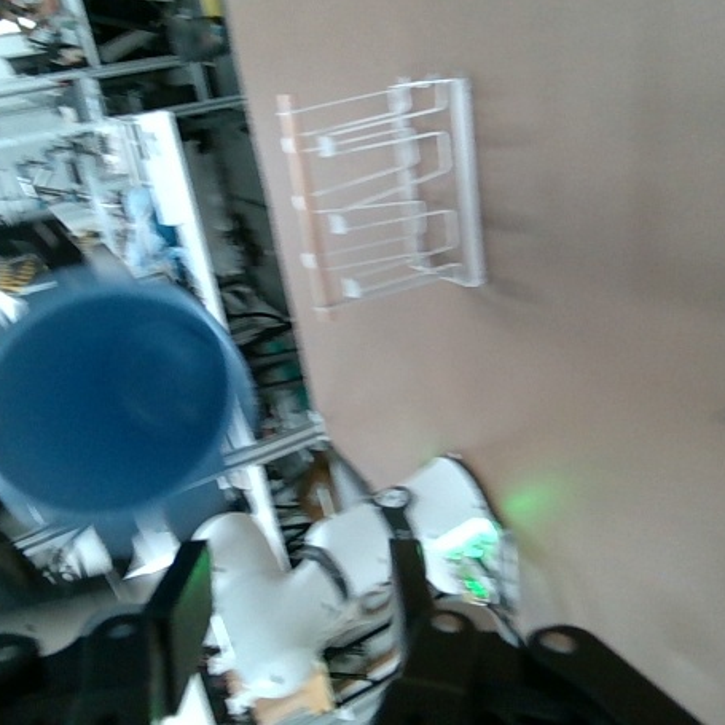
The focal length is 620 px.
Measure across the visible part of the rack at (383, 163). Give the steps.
Physical size ≈ 20.8 cm
Opposite edges: (293, 206), (475, 185)
Size in pixels = √((475 - 293)² + (206 - 185)²) = 183 px
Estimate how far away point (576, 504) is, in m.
0.703
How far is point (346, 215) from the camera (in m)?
1.032
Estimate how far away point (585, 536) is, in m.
0.703
